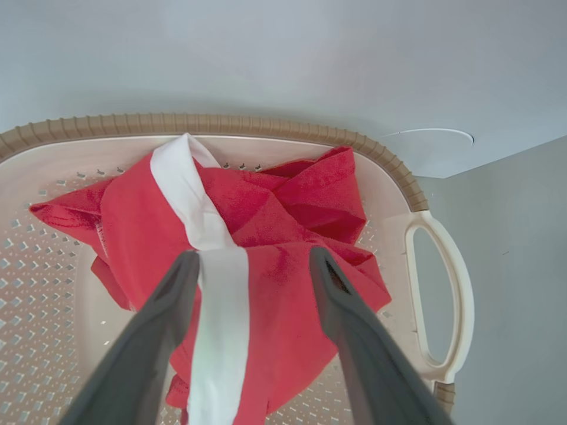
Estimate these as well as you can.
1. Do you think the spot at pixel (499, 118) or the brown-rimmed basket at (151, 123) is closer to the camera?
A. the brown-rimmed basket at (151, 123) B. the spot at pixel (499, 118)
A.
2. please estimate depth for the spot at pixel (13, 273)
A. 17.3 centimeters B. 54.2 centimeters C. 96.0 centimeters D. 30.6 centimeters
A.
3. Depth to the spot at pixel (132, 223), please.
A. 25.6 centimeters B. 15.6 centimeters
B.
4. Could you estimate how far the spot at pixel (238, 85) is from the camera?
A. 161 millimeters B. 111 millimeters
A.
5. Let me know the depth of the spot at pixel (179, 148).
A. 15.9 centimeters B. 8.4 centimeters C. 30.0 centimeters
A.
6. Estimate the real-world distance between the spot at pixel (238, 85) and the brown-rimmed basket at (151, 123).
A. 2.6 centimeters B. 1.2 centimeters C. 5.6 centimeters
C.
